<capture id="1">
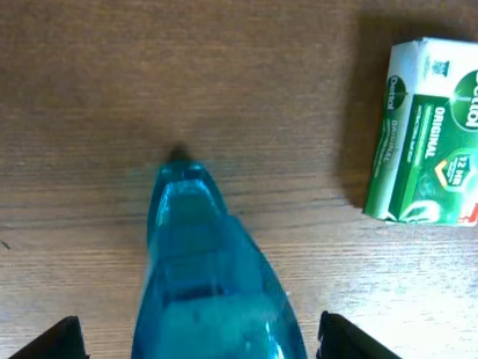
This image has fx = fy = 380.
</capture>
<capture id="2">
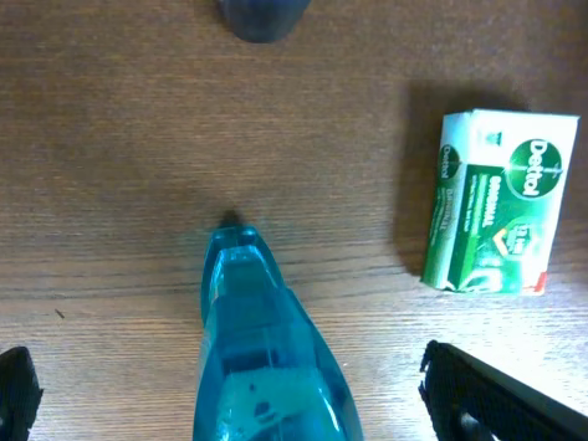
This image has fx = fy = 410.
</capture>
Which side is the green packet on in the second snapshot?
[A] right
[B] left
A
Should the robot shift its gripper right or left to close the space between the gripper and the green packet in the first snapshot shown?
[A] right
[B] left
A
